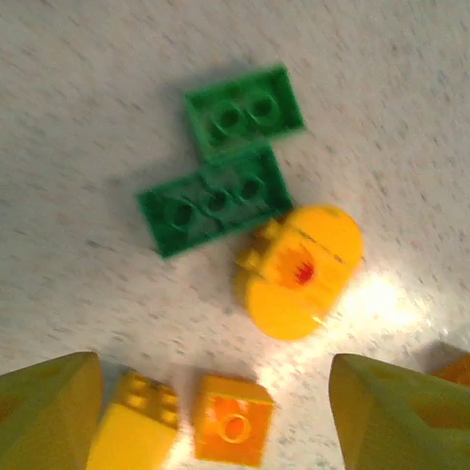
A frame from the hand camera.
(1) Which should a helper touch first if told to work through the objects from left to right in this photo, the orange brick seen at 233,419 or the yellow brick seen at 135,421?
Solution: the yellow brick
(2) In a left-right mirrored copy of the photo, which side of the yellow brick seen at 135,421 is the orange brick seen at 233,419 on, left or right?
Solution: left
